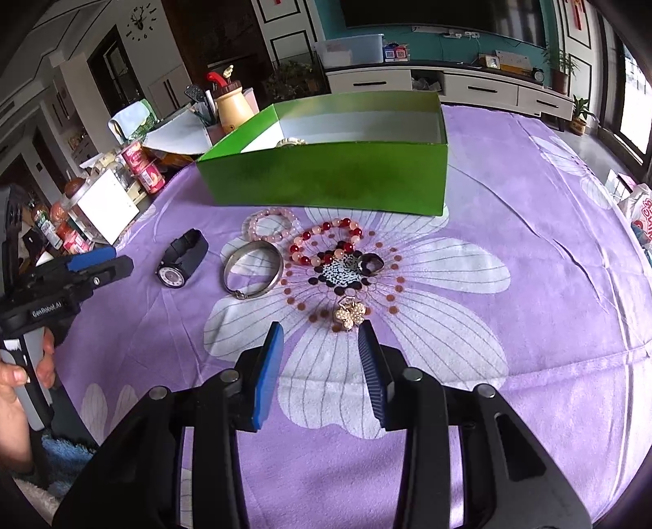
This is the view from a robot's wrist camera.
Input: is point (274,407) further away than 0.07 m from cam
Output: yes
Input: Distance of point (270,222) from the lens? A rough figure will do.
Output: It's about 0.26 m away.
Input: Report the point-to-point distance between point (233,400) and point (368,451). A rough figure will do.
Output: I'd say 0.10 m.
Input: Estimate depth: point (420,317). A rough figure will do.
Output: The camera is 0.16 m from point (420,317).
Input: I need to know which is nearer the camera, point (233,400) or point (368,451).
Output: Looks like point (233,400).
